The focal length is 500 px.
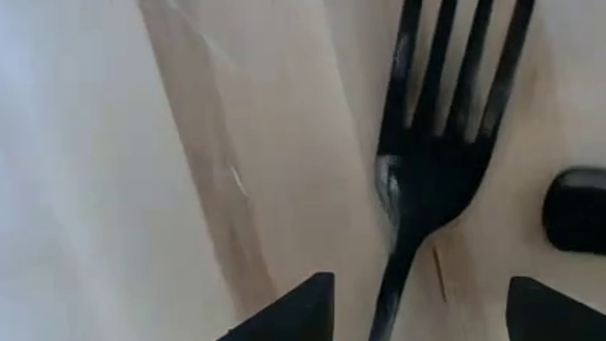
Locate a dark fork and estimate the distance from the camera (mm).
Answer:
(430, 182), 110 mm

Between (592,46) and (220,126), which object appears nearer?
(592,46)

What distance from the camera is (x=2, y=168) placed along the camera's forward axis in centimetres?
15.4

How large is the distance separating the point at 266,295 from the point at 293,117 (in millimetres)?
47

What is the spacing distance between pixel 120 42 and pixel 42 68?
25 millimetres

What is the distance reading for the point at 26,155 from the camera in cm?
15.0

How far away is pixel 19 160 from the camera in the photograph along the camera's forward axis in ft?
0.497

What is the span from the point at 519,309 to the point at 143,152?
0.100 metres

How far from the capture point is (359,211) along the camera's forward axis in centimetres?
11.9

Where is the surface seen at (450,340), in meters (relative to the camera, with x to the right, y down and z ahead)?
(0.036, 0.042, 0.116)

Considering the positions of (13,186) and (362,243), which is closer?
(362,243)

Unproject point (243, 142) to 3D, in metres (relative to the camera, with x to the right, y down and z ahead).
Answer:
(-0.014, -0.007, 0.127)

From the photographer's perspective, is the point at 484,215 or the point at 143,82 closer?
the point at 484,215

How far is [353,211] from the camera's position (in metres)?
0.120

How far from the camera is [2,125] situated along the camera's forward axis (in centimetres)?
15.1

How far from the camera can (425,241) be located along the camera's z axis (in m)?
0.114

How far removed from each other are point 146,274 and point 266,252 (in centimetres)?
3.7

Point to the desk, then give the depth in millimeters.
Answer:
[252,119], 125 millimeters

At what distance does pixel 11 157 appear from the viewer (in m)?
0.152
